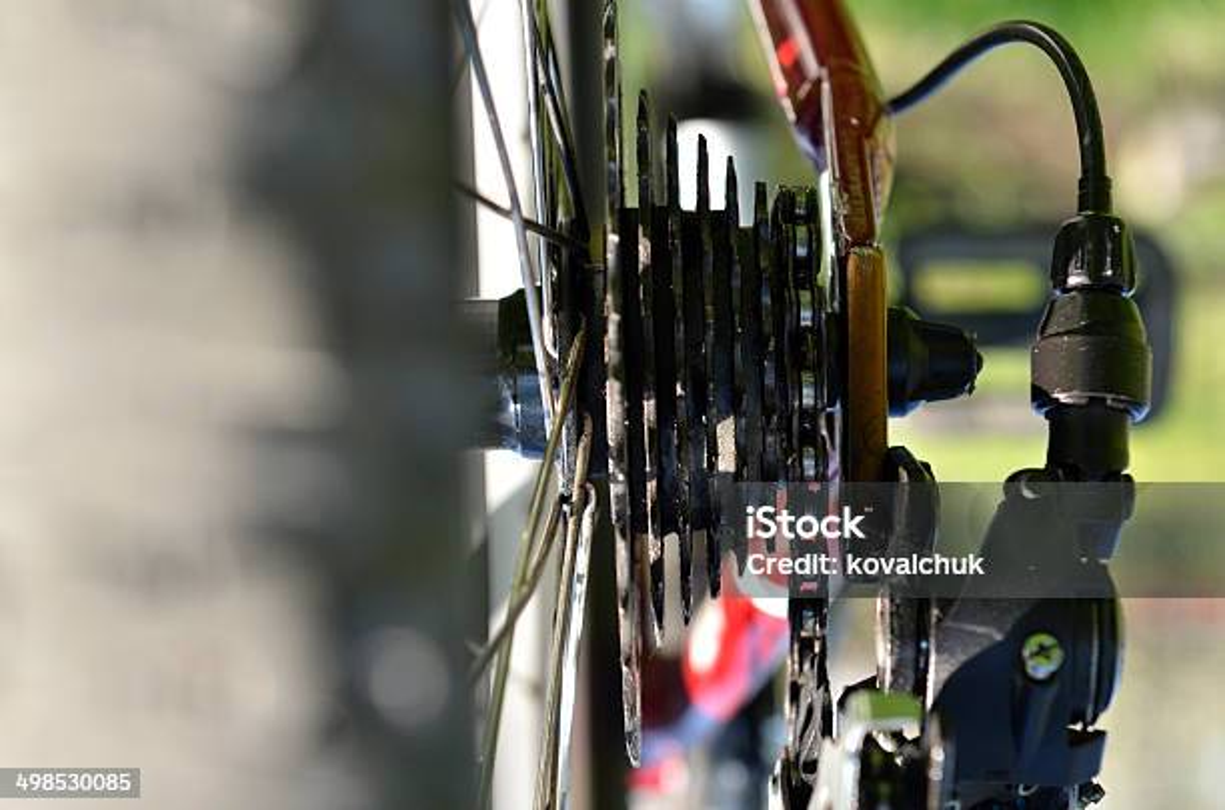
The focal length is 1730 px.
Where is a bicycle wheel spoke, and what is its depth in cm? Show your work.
Pixel: (555, 111)
Edges: (529, 1), (583, 227)
Apparent size = sqrt((583 - 529)**2 + (227 - 1)**2) = 232 px
Physical size ~ 3.6 cm
Depth = focal length * physical size / apparent size = 1730 * 3.6 / 232 = 26.8 cm
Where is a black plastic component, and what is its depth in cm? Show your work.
Pixel: (1091, 351)
Edges: (1089, 479), (1093, 215)
Apparent size = sqrt((1093 - 1089)**2 + (479 - 215)**2) = 264 px
Physical size ~ 4.2 cm
Depth = focal length * physical size / apparent size = 1730 * 4.2 / 264 = 27.5 cm
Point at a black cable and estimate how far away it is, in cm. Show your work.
Pixel: (1069, 79)
Edges: (963, 45), (1109, 179)
Apparent size = sqrt((1109 - 963)**2 + (179 - 45)**2) = 198 px
Physical size ~ 3.4 cm
Depth = focal length * physical size / apparent size = 1730 * 3.4 / 198 = 29.7 cm
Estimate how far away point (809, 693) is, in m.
0.278
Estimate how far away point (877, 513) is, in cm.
27.6
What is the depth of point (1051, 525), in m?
0.270
